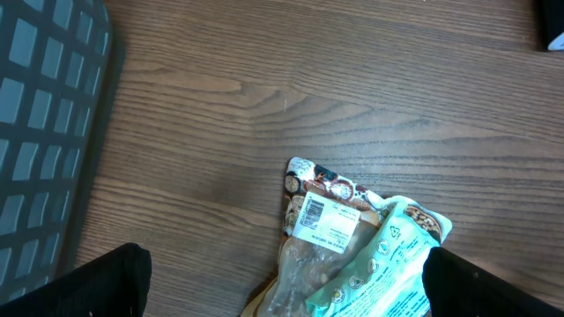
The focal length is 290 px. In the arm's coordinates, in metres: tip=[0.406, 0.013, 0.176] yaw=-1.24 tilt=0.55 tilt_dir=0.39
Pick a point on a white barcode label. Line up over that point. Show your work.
White barcode label: at (328, 219)
Going straight down, the gripper lands at: (289, 215)
Error right in the picture: about 0.033 m
Error up in the picture: about -0.003 m
Picture right, in the arm's axes = (cos(yaw), sin(yaw)) = (cos(-1.24), sin(-1.24)) = (0.325, -0.946)
Picture up, in the arm's axes = (-sin(yaw), cos(yaw)) = (0.946, 0.325)
Move = error right * picture right + error up * picture up = 0.033 * (0.325, -0.946) + (-0.003) * (0.946, 0.325) = (0.008, -0.032) m
New position = tip + move = (0.406, 0.013) + (0.008, -0.032) = (0.414, -0.019) m
Length of the move = sqrt(0.008^2 + (-0.032)^2) = 0.033 m
Lined up before the move (within 0.02 m)? 0.033 >= 0.02, so no
